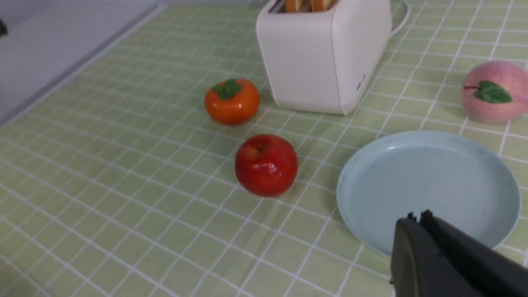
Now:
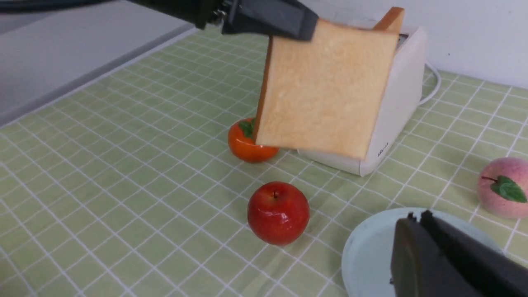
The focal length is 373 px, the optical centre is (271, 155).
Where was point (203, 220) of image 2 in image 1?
[195, 189]
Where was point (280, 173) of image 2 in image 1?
[264, 129]
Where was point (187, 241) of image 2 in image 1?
[183, 211]
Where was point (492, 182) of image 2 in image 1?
[475, 90]
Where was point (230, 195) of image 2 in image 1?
[218, 160]
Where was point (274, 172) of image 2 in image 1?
[258, 129]
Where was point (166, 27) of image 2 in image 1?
[126, 12]
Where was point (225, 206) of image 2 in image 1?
[215, 171]
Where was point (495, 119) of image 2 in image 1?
[471, 33]
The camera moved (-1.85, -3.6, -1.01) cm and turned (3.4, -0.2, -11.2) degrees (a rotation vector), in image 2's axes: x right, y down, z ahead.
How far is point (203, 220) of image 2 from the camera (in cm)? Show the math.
Match in image 1: (195, 189)
Lens distortion: small
Without the rotation = (195, 189) rotated by (-3.4, 0.2, 11.2) degrees = (189, 196)
Parallax in y = 196 - 220 = -24 px
Pixels from centre = 196 - 155 = 41 px
Depth = (focal length * move down - pixels from centre * move ahead) / parallax = (373 * (-3.6) - 41 * (-1.01)) / (-24) = (-1342.8 - (-41.41)) / (-24) = -1301.39 / (-24) = 54.2 cm
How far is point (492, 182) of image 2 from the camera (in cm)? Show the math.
Match in image 1: (475, 90)
Lens distortion: small
Without the rotation = (475, 90) rotated by (-3.4, 0.2, 11.2) degrees = (482, 153)
Parallax in y = 153 - 182 = -29 px
Pixels from centre = 153 - 155 = -2 px
Depth = (focal length * move down - pixels from centre * move ahead) / parallax = (373 * (-3.6) - (-2) * (-1.01)) / (-29) = (-1342.8 - 2.02) / (-29) = -1344.82 / (-29) = 46.4 cm
